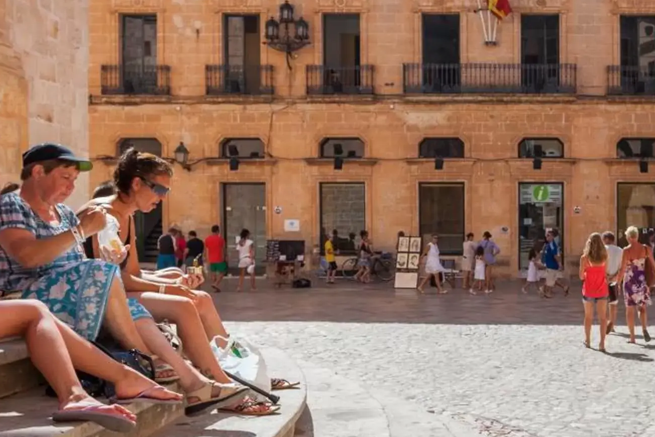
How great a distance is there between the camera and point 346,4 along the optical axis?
85.0 feet

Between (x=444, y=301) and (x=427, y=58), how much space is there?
902 centimetres

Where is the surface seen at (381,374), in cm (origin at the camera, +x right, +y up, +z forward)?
(60, -166, 1012)

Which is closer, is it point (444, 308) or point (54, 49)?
point (54, 49)

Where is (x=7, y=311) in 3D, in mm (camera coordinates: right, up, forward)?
(-1325, -382, 4097)

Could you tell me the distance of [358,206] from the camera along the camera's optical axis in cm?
2600

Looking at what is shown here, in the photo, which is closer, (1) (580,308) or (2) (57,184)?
(2) (57,184)

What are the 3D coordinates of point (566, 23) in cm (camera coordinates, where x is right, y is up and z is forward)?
(663, 540, 2542)

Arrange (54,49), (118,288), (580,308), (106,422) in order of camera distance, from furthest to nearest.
(580,308)
(54,49)
(118,288)
(106,422)

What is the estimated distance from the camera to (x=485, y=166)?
83.5 feet

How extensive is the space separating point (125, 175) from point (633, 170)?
21.8 m

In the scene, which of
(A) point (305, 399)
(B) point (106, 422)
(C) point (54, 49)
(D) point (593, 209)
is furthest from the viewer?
(D) point (593, 209)

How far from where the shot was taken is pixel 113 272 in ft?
15.3

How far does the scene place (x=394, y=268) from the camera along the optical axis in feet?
81.8

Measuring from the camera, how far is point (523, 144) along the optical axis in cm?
2558

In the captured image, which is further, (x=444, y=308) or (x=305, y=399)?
(x=444, y=308)

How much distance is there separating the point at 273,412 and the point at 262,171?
21.1 meters

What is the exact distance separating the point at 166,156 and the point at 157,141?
765 millimetres

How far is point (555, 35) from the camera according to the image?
25629 millimetres

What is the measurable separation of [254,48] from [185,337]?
855 inches

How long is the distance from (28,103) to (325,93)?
16.6m

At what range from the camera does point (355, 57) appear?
85.7 ft

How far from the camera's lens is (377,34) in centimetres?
2582
